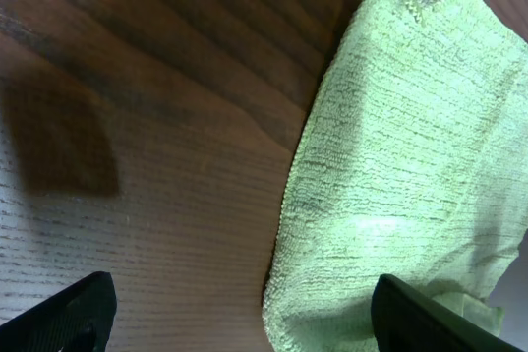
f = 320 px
the lime-green cloth at (420, 178) lateral position vs fingertips:
0.114 m right
remaining gripper advance to the lime-green cloth at (420, 178):
0.109 m
